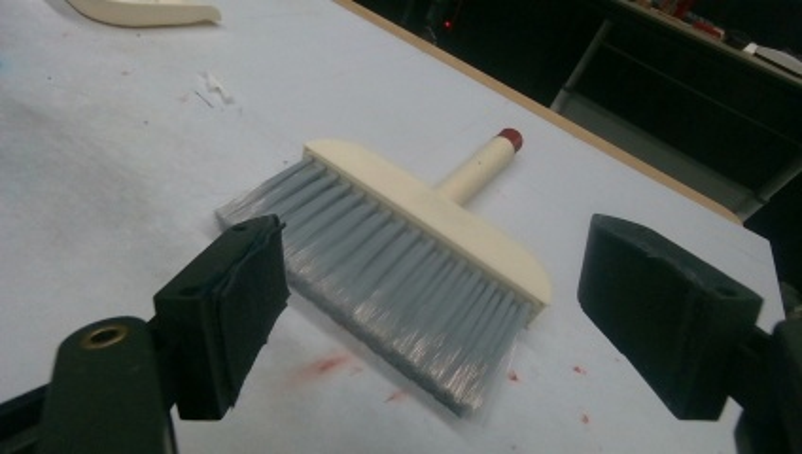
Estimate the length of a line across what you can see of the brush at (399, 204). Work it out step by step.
Physical span ≈ 15.7 cm
Edges: (318, 140), (536, 314)
Span in the image = √((536 − 318)² + (314 − 140)²) = 279 px
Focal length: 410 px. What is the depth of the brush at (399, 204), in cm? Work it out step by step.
Distance = focal length × physical span ÷ span in the image = 410 × 15.7 ÷ 279 = 23.1 cm
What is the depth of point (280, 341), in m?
0.171
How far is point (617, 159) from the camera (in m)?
0.429
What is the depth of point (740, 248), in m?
0.372
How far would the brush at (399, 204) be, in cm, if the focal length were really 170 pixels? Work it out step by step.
Distance = focal length × physical span ÷ span in the image = 170 × 15.7 ÷ 279 = 9.6 cm
